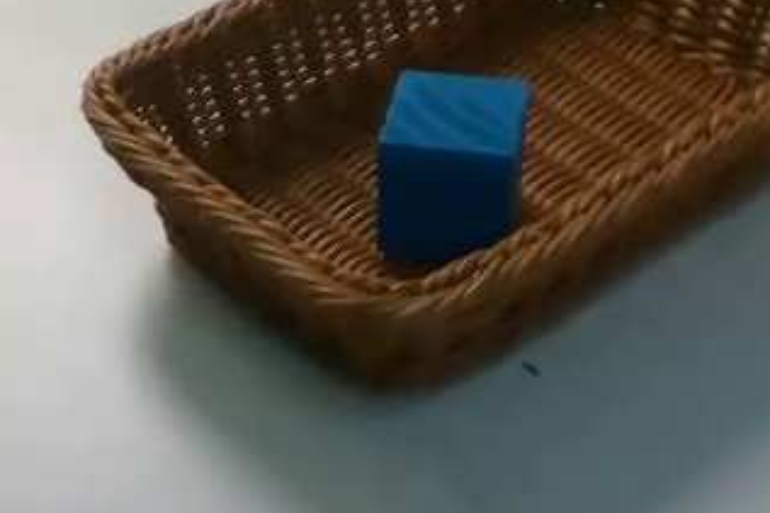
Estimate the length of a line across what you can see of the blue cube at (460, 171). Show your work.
Real size ~ 5.1 cm
Endpoints: (378, 163), (520, 177)
Size in pixels = sqrt((520 - 378)**2 + (177 - 163)**2) = 143 px
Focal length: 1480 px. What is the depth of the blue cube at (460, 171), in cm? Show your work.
Distance from the camera = focal length * real size / size in pixels = 1480 * 5.1 / 143 = 52.8 cm
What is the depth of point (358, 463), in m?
0.52
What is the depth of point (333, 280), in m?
0.48
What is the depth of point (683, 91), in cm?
64.0
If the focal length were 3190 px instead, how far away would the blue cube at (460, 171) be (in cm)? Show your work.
Distance from the camera = focal length * real size / size in pixels = 3190 * 5.1 / 143 = 113.8 cm
